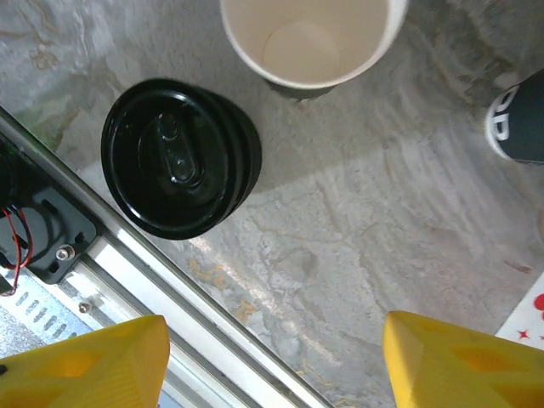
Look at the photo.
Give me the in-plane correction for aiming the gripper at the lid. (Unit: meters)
0.058 m to the left, 0.011 m up
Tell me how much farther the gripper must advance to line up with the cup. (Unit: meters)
0.220 m
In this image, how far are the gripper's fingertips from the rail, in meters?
0.212 m
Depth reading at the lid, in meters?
0.203 m
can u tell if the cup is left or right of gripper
Right
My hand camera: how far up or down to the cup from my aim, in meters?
0.079 m up
